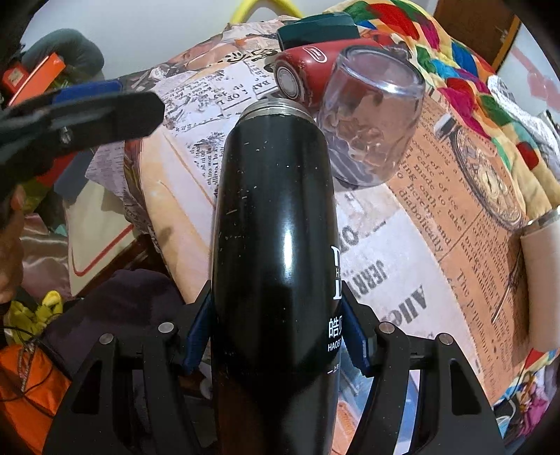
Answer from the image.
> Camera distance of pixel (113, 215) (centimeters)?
about 40.9 centimeters
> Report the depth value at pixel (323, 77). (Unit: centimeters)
about 12.8 centimeters
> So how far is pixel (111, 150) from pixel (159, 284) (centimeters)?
about 25.6 centimeters
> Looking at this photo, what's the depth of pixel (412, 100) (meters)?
about 0.077 meters
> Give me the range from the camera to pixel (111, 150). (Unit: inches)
about 11.2 inches
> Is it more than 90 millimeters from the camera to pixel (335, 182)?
yep
